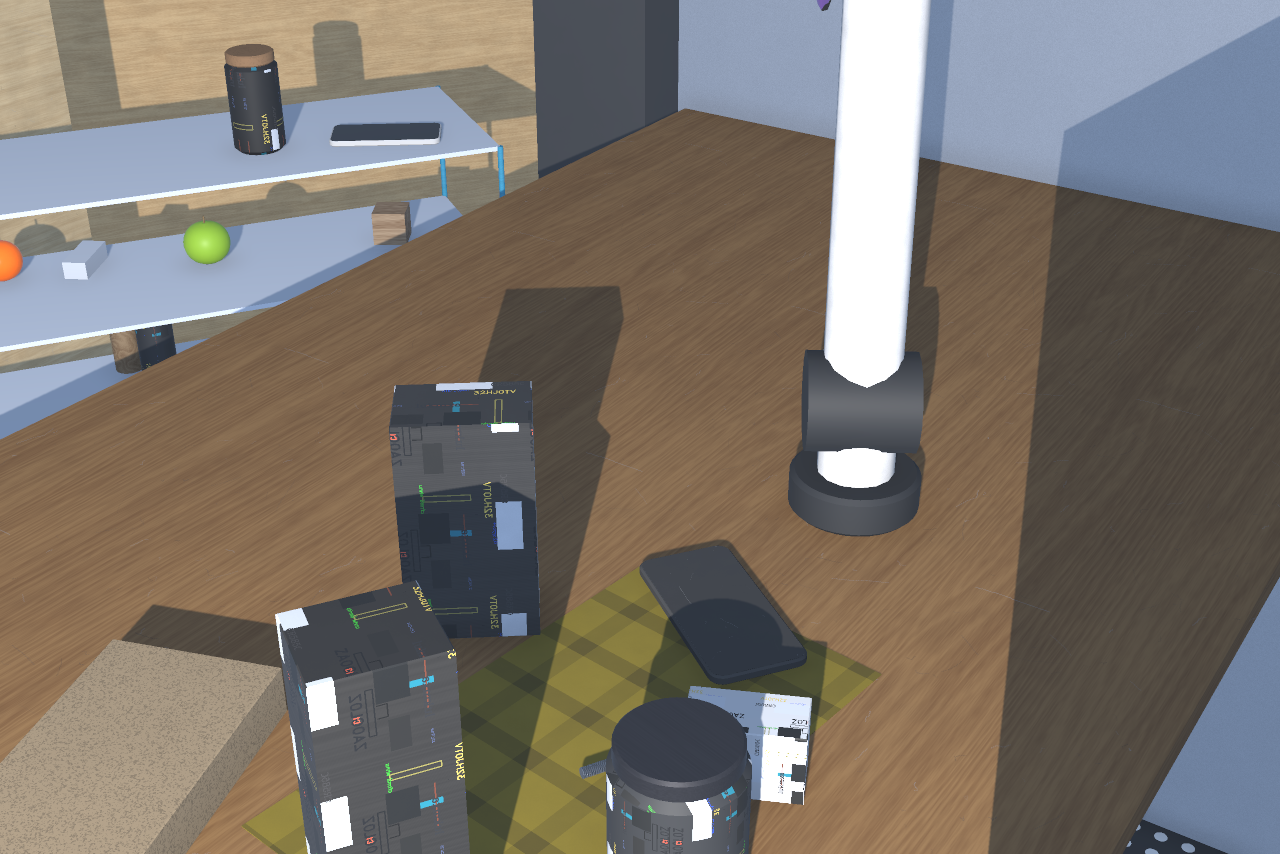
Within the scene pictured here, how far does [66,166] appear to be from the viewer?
2148 millimetres

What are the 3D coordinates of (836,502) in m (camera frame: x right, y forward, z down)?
(0.159, 1.288, 0.061)

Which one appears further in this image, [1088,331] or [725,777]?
[1088,331]

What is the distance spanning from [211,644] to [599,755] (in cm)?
31.4

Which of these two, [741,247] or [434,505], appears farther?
[741,247]

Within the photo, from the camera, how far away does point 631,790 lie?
0.913 m

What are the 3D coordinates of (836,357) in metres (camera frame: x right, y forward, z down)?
(0.155, 1.261, -0.055)

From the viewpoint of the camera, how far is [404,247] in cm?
183.1

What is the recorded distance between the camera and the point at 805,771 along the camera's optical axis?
1.012 m

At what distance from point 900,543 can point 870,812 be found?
318 mm

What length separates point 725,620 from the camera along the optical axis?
1.187m

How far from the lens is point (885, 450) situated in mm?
1287

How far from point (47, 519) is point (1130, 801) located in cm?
87.7

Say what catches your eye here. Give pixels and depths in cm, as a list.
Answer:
- jar (678, 780): 89.8 cm
- box (468, 503): 112.4 cm

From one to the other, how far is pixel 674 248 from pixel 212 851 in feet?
3.301

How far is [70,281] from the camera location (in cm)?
225.3

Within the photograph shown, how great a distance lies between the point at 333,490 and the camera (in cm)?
136.6

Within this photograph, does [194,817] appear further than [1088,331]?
No
